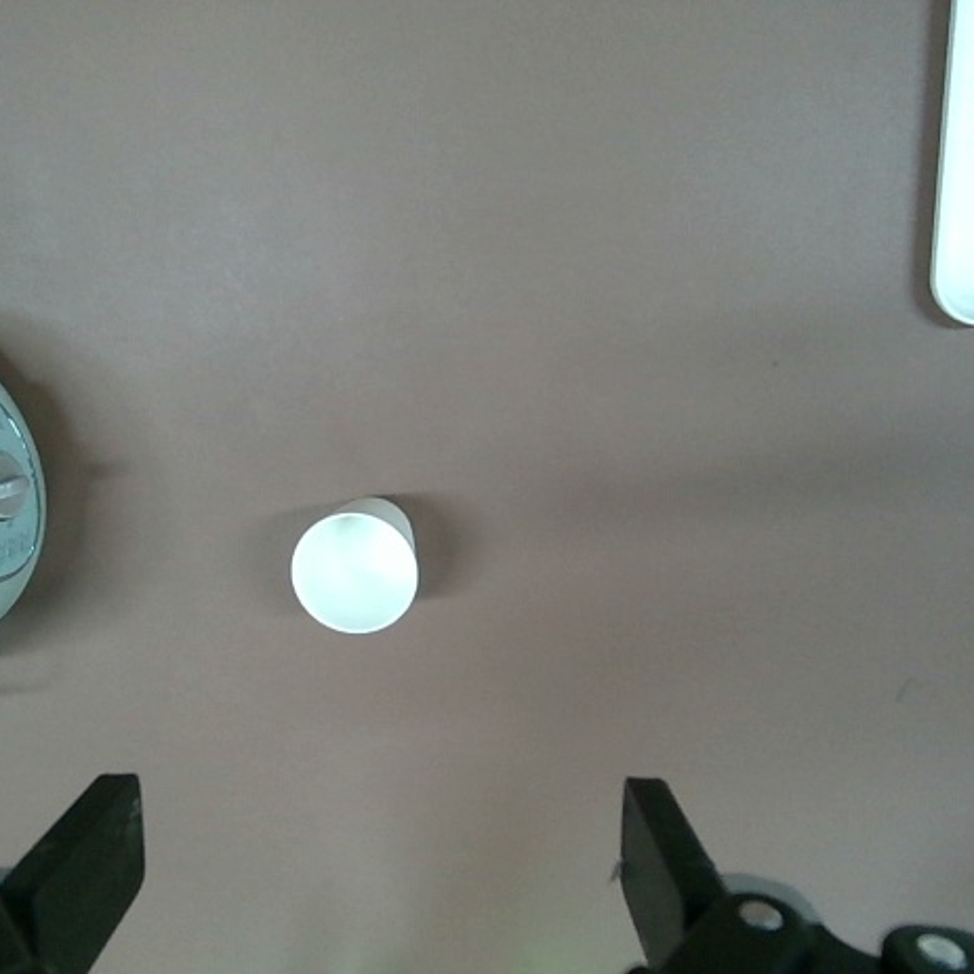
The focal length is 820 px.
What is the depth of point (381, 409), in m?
0.550
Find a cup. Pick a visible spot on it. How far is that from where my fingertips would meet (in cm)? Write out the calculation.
Where the fingertips would meet: pixel (382, 822), depth ≈ 16.4 cm
Cup: pixel (354, 562), depth ≈ 48.8 cm
Ahead = object depth - fingertip depth = 48.8 - 16.4 = 32.4 cm
Right of the fingertips ≈ -3.7 cm
Down from the fingertips ≈ -3.3 cm
Distance = sqrt(ahead^2 + right^2 + down^2) = sqrt(32.4^2 + (-3.7)^2 + (-3.3)^2) = 32.8 cm
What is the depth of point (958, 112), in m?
0.482
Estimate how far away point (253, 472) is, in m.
0.565
